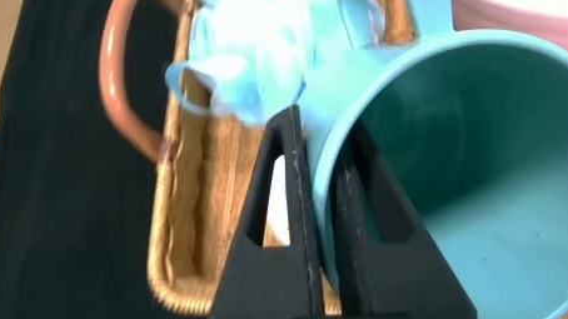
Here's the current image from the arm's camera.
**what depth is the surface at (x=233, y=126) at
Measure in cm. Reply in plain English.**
Relative to the camera, the surface at (x=233, y=126) sits at a depth of 32.7cm.

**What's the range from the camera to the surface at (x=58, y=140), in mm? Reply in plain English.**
The surface at (x=58, y=140) is at a depth of 345mm.

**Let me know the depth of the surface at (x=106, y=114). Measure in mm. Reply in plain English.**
The surface at (x=106, y=114) is at a depth of 347mm.

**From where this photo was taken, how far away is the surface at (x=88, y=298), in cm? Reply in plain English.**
The camera sees the surface at (x=88, y=298) at a depth of 31.1cm.

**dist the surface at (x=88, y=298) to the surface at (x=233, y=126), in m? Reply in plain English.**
The vector from the surface at (x=88, y=298) to the surface at (x=233, y=126) has a length of 0.171m.

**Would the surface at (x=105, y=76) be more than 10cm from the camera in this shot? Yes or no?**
Yes.

